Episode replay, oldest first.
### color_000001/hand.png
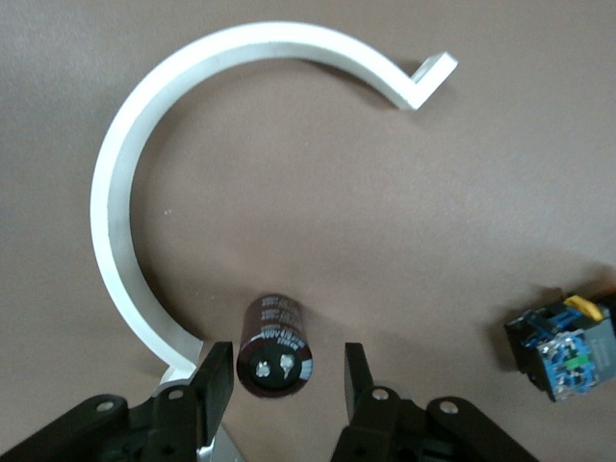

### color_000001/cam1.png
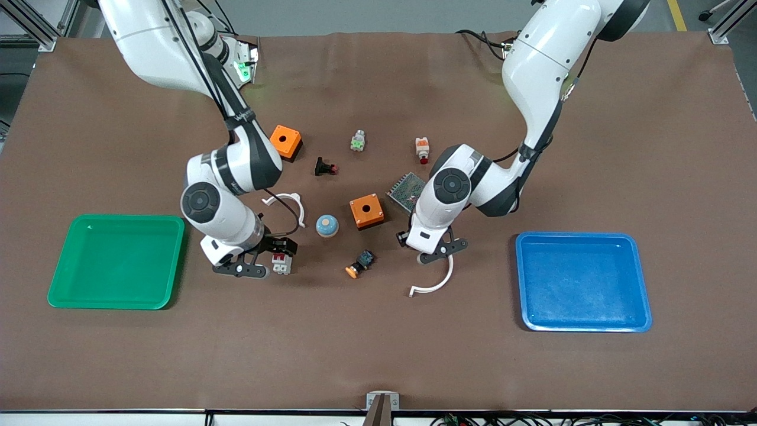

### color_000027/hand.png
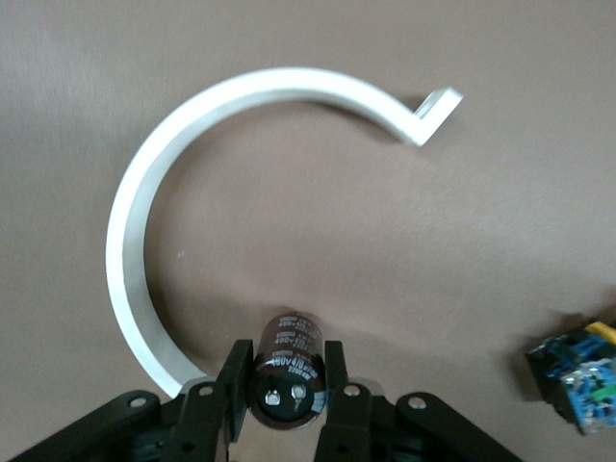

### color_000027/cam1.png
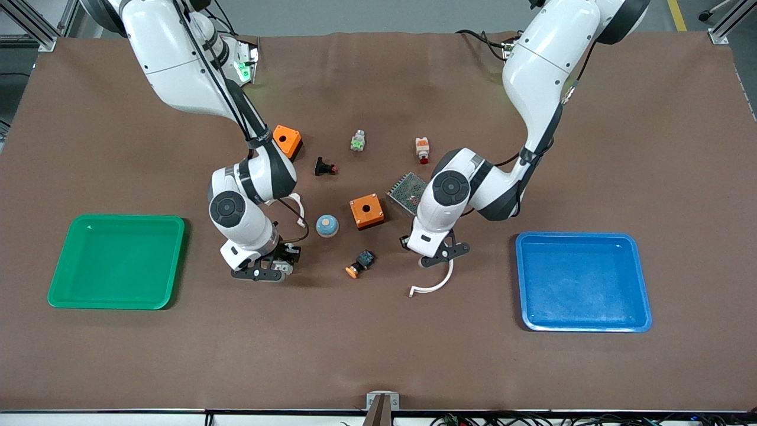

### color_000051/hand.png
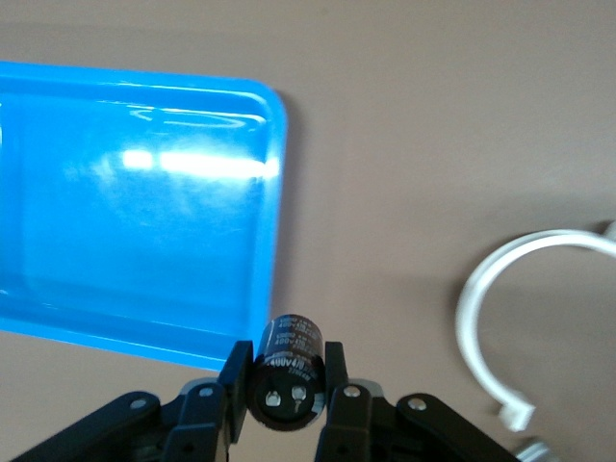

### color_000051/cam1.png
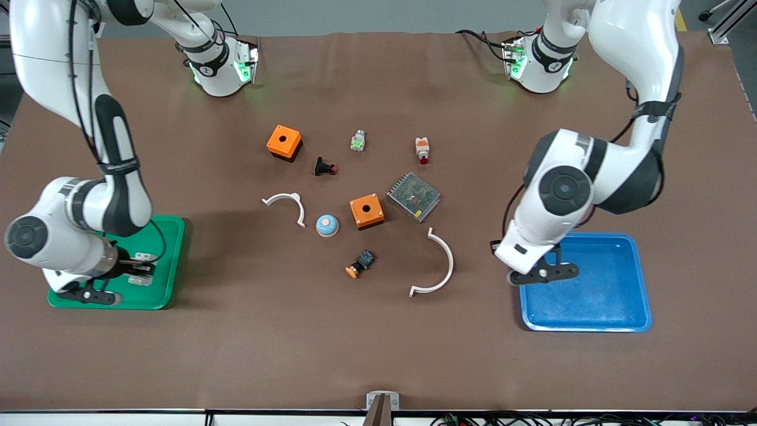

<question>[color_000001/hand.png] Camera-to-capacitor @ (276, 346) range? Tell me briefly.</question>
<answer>Somewhere near 0.140 m.</answer>
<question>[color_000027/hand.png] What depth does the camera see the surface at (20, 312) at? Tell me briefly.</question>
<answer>Depth: 0.172 m.</answer>
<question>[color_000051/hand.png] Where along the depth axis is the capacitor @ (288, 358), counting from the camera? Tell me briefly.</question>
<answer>The camera is 0.140 m from the capacitor @ (288, 358).</answer>
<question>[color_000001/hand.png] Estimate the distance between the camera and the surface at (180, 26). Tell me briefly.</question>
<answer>I'd say 0.159 m.</answer>
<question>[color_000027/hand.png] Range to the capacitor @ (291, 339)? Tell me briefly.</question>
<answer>It's 0.153 m away.</answer>
